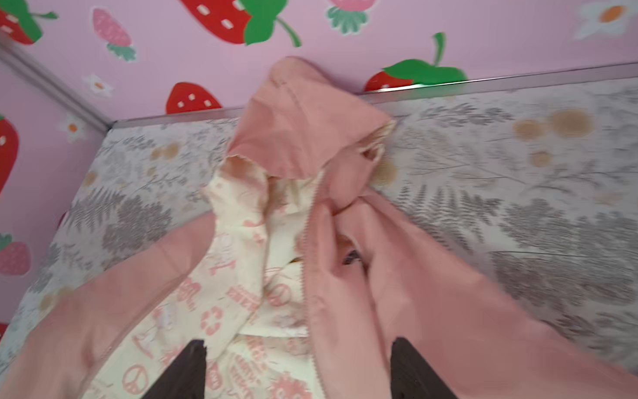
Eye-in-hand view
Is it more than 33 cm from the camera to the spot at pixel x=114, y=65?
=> yes
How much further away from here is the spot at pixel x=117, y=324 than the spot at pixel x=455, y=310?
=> 8.7 cm
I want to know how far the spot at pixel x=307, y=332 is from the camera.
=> 29.9 cm
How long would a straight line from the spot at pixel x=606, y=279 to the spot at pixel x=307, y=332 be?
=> 28.1 cm
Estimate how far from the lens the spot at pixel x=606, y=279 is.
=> 29.0 cm
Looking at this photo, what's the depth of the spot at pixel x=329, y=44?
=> 42.3 cm
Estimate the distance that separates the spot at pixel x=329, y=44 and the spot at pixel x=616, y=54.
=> 35.1 cm
